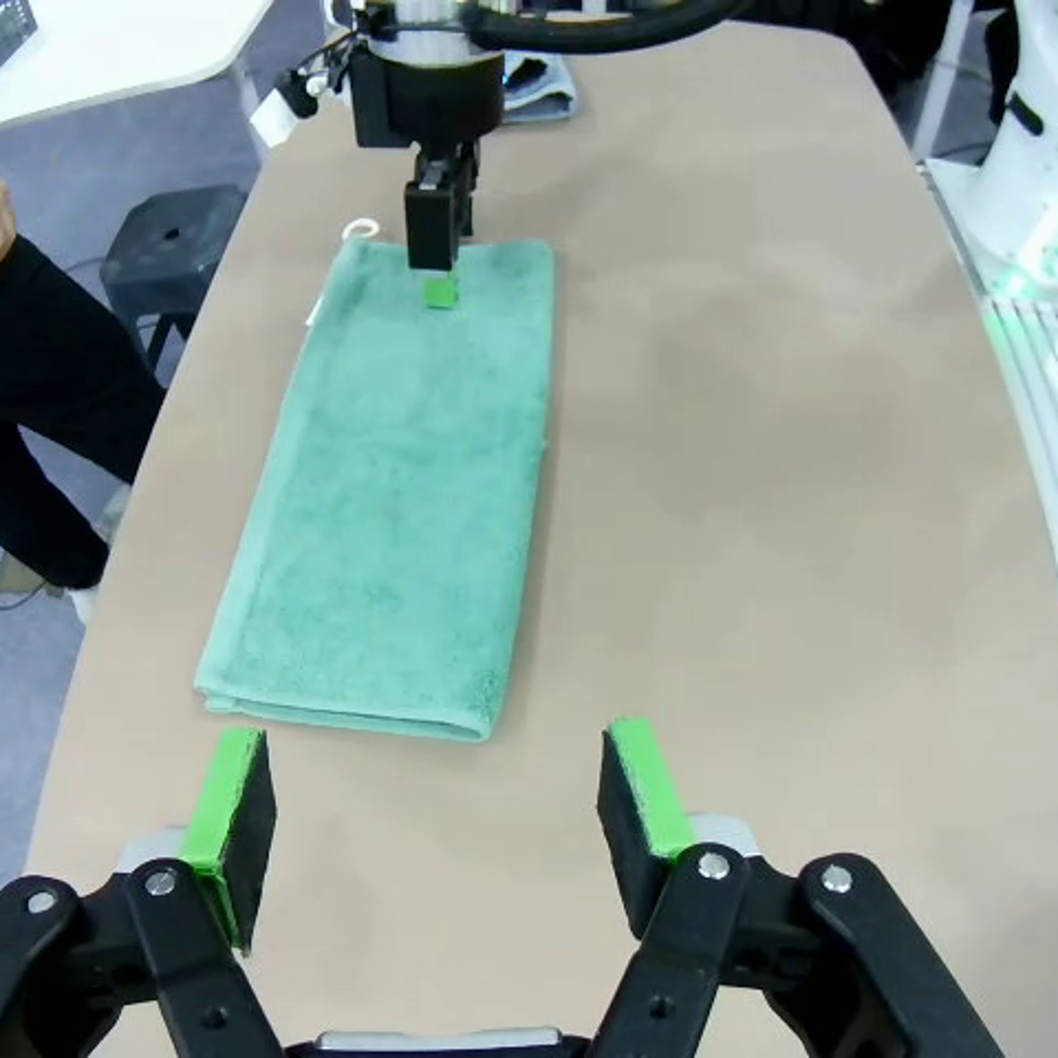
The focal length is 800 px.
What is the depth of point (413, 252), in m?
0.467
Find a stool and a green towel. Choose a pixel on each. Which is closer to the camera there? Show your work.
Stool: pixel (170, 241), depth ≈ 136.2 cm
Green towel: pixel (373, 596), depth ≈ 43.9 cm
Compare the depths: 43.9 < 136.2
Closer to the camera: green towel
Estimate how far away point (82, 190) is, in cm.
225.9
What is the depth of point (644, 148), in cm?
61.1
